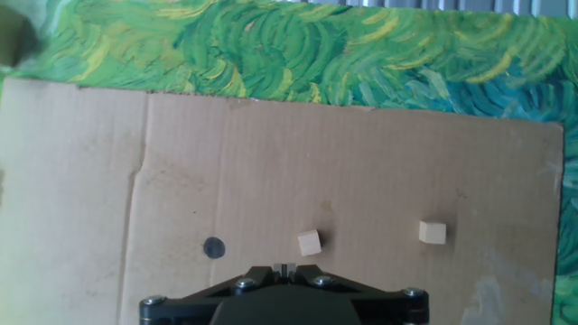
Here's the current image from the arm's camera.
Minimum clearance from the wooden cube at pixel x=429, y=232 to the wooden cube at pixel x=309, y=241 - 10.1 centimetres
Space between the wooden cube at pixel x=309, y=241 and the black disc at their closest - 7.6 centimetres
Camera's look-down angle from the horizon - 88 deg
